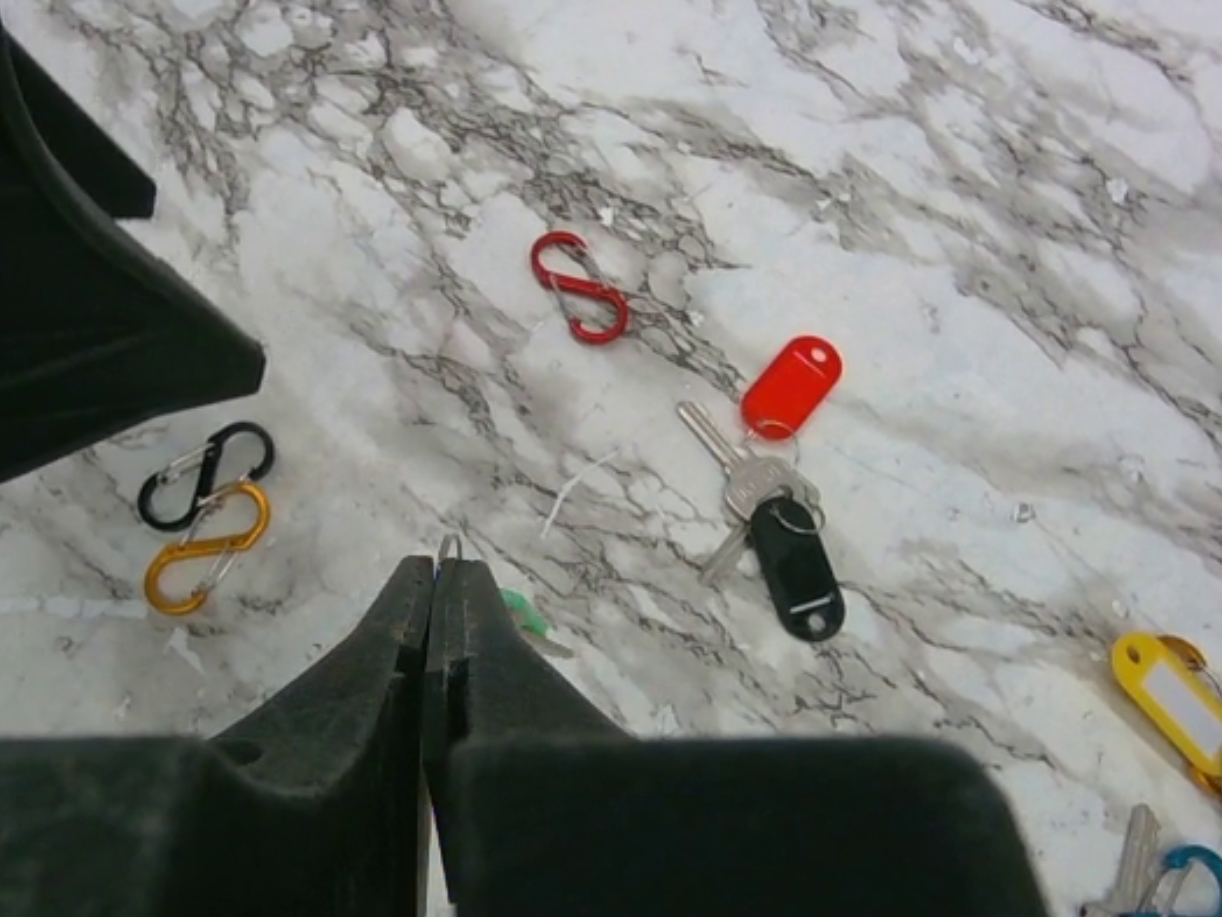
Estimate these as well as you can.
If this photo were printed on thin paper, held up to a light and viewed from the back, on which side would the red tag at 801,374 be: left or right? Left
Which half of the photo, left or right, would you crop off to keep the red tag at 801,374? Left
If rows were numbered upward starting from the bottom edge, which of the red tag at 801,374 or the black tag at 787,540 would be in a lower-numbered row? The black tag
